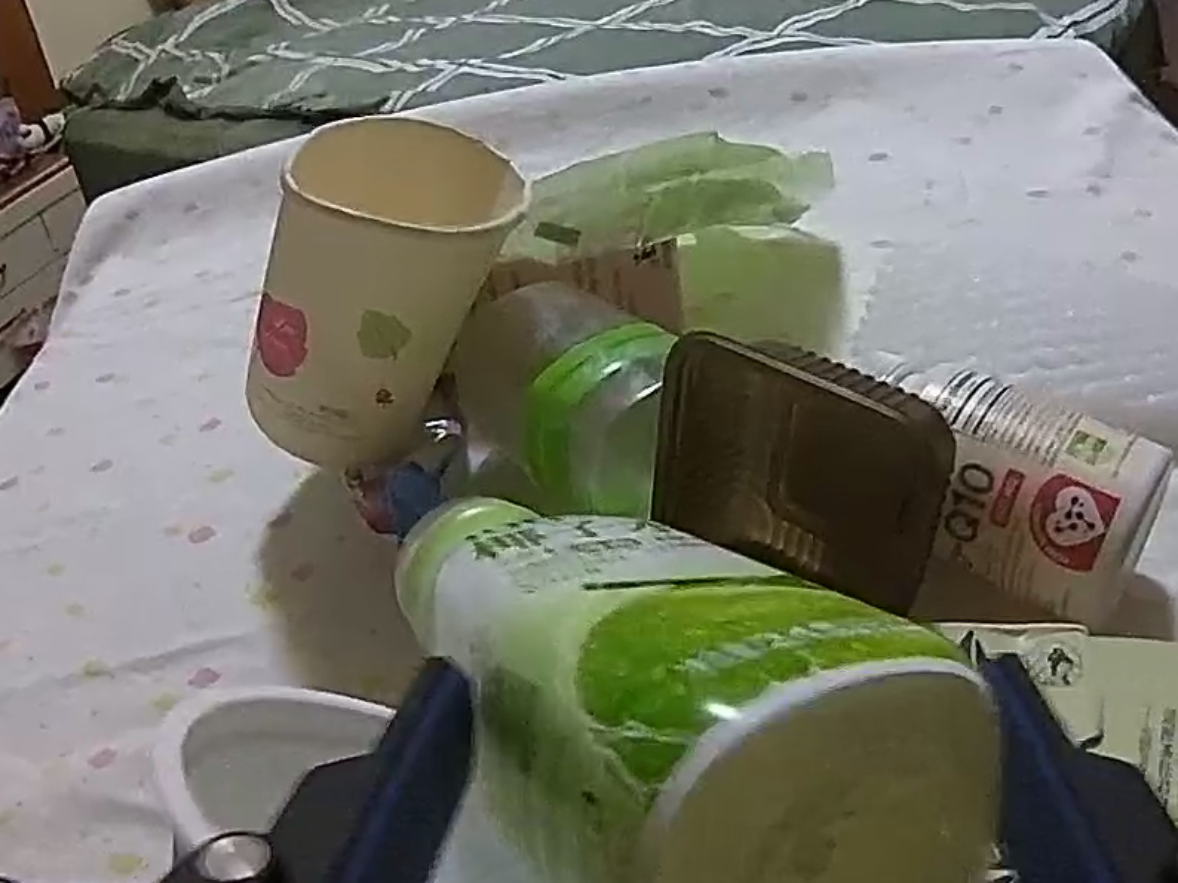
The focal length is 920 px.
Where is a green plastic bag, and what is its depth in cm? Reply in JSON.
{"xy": [690, 180], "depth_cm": 26.7}
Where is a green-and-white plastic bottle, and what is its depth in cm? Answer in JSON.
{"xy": [657, 646], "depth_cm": 10.2}
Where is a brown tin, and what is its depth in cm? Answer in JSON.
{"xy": [794, 453], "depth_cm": 20.2}
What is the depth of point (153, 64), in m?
1.588
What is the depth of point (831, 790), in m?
0.093
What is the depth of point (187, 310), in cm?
38.1
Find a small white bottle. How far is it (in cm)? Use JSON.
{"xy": [1060, 497], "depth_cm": 19.4}
